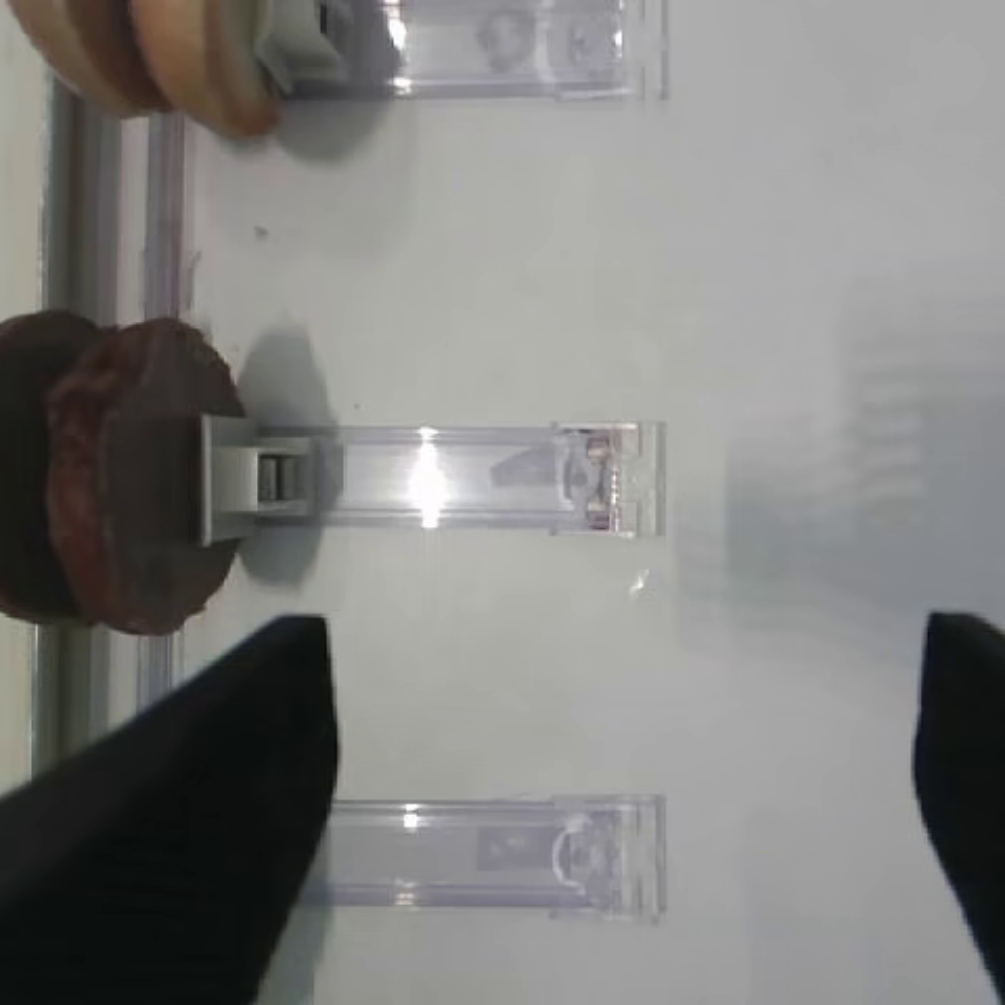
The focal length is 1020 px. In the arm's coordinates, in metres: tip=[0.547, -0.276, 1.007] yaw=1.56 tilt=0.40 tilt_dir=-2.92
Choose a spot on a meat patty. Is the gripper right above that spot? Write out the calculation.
Meat patty: at (126, 409)
Going straight down, the gripper lands at: (682, 552)
Gap right in the image ≈ -0.142 m
Gap up in the image ≈ 0.041 m
Image right, in the arm's axes = (cos(yaw), sin(yaw)) = (cos(1.56), sin(1.56)) = (0.011, 1.000)
Image up, in the arm's axes = (-sin(yaw), cos(yaw)) = (-1.000, 0.011)
Move = gap right * image right + gap up * image up = -0.142 * (0.011, 1.000) + 0.041 * (-1.000, 0.011) = (-0.043, -0.142) m
Goal = tip + move = (0.547, -0.276) + (-0.043, -0.142) = (0.504, -0.418) m
Distance to move = sqrt((-0.043)^2 + (-0.142)^2) = 0.148 m
Lined up (within 0.02 m)? 0.148 >= 0.02, so no
